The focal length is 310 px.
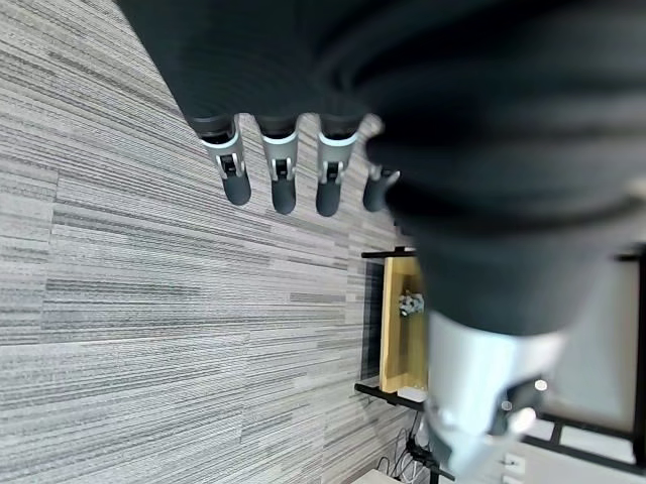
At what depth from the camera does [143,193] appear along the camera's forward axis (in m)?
0.595

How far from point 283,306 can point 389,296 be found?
446 mm

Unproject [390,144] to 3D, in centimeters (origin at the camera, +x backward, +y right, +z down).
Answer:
(-6.2, 1.2, -2.3)

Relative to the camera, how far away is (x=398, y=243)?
56.36 inches

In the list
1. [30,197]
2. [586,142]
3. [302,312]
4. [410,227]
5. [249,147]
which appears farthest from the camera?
[302,312]

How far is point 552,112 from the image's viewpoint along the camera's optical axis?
0.046 metres

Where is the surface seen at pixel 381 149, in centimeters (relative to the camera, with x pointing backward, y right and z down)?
(-6.6, 1.1, -2.4)

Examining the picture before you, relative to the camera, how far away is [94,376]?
1.777ft

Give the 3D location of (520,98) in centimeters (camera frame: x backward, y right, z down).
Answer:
(-4.6, 2.8, -2.4)

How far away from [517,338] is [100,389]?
68.7 centimetres

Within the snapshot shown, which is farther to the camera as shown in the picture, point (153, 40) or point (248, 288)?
point (248, 288)

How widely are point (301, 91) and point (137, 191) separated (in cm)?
63.0

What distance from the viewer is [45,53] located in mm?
476

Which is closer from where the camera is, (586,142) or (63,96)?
(586,142)

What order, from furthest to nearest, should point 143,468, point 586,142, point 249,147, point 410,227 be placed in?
1. point 249,147
2. point 143,468
3. point 410,227
4. point 586,142

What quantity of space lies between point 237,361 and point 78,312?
358 mm

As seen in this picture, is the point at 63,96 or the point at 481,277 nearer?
the point at 481,277

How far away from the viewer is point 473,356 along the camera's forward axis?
2.84 inches

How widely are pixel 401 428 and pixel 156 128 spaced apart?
4.874 ft

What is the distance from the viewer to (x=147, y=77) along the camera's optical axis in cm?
59.3

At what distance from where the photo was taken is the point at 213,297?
2.364 ft

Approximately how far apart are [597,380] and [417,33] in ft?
3.947

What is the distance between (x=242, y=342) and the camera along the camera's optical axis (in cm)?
78.7
